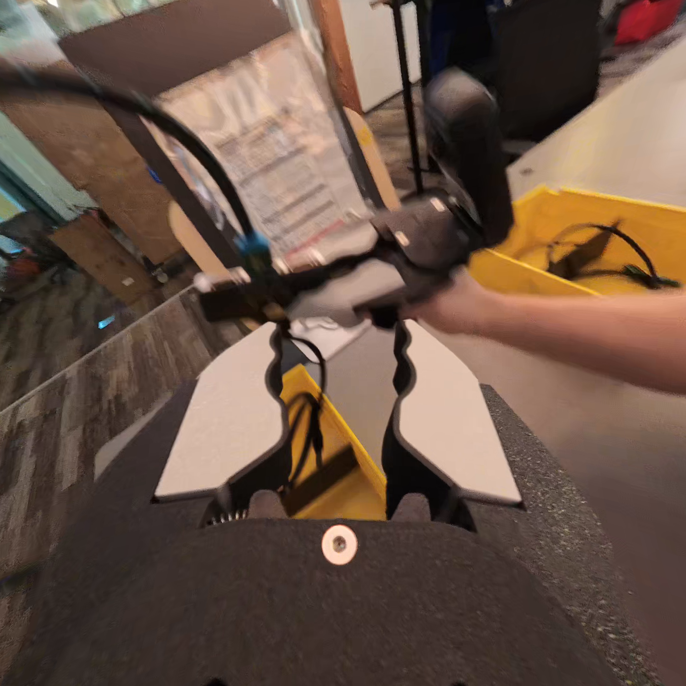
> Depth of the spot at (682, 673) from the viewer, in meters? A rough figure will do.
0.23 m
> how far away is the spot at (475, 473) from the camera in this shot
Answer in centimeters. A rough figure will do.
7 cm
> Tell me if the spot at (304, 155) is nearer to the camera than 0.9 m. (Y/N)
Y
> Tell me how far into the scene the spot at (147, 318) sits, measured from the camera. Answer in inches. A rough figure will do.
100 in
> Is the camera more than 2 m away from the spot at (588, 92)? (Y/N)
N
